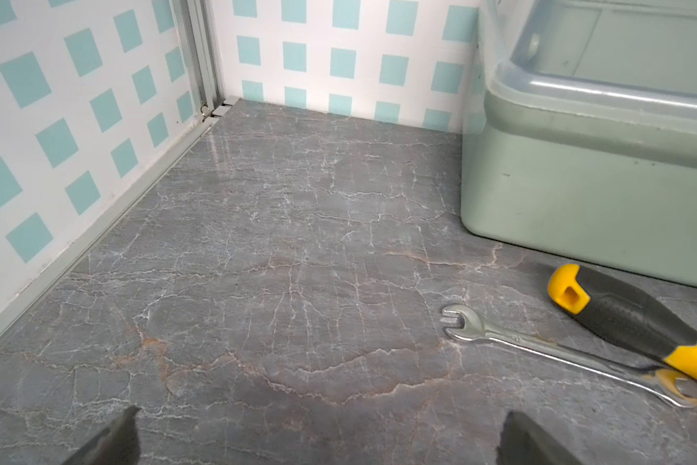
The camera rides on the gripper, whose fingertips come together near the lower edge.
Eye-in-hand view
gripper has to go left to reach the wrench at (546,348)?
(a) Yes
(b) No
b
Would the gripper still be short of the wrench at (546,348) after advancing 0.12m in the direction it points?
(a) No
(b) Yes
a
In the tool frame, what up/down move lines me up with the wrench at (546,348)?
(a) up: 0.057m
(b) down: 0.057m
b
